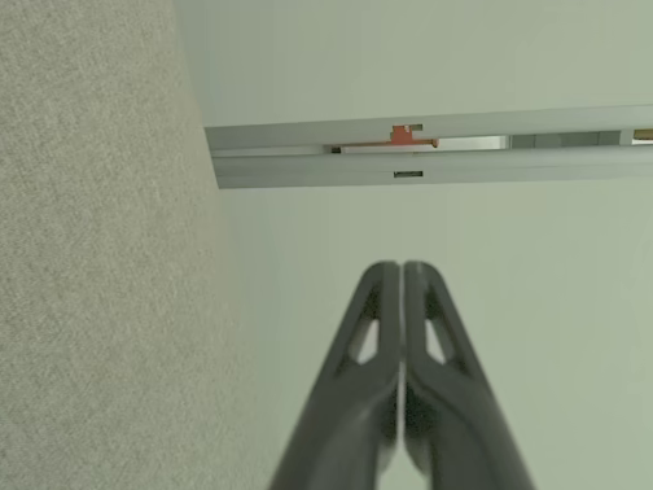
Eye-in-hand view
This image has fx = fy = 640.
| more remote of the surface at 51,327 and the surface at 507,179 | surface at 507,179 |
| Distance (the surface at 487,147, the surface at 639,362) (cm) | 39.1 |
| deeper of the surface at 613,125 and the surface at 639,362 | surface at 639,362 |
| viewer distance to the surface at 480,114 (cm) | 71.8 |
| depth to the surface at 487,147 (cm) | 73.7 |
